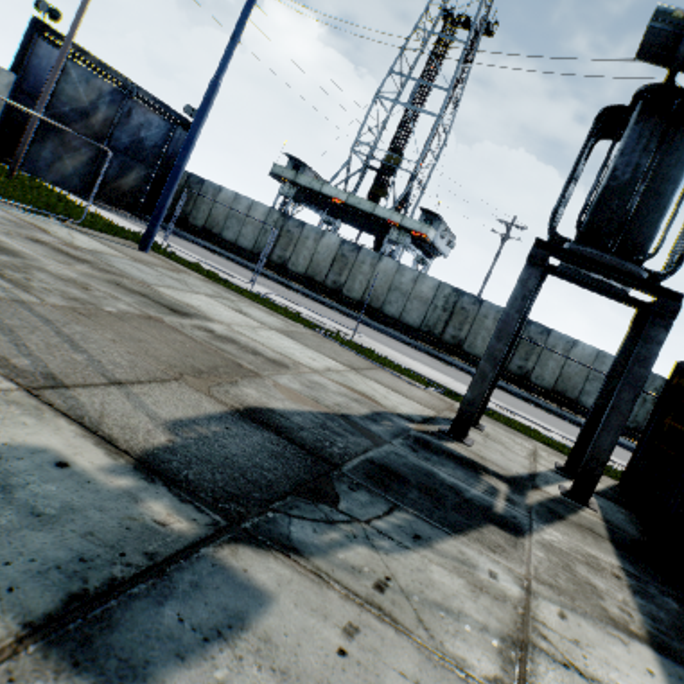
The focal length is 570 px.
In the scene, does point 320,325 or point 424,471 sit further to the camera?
point 320,325

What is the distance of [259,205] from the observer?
33647mm

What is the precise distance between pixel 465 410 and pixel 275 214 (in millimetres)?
25800

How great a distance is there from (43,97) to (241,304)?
9.15 metres

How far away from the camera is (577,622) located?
4.68 meters

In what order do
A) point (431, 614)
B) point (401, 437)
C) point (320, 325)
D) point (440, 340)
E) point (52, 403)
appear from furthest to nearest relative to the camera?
point (440, 340)
point (320, 325)
point (401, 437)
point (52, 403)
point (431, 614)

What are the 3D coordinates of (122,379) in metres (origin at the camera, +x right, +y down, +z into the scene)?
(-2.07, 0.34, 5.65)

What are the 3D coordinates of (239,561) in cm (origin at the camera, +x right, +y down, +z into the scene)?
(-59, 128, 352)

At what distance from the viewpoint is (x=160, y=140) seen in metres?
32.3

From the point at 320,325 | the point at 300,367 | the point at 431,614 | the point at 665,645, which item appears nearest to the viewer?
the point at 431,614

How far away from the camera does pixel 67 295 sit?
25.8ft

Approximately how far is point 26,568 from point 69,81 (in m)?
28.6

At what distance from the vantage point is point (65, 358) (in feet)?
18.2

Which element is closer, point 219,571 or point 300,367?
point 219,571

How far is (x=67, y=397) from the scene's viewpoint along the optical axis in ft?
15.5

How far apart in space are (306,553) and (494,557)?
2.18 meters

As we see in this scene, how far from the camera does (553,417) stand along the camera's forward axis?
23977 mm

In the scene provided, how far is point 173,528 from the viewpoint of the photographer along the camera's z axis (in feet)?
11.7

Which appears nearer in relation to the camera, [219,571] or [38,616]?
[38,616]

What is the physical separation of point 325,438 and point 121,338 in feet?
8.89

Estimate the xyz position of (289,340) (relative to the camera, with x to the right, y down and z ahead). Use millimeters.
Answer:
(-1074, -63, 12268)

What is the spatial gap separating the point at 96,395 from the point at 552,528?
5323mm

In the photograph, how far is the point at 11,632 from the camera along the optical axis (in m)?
2.39
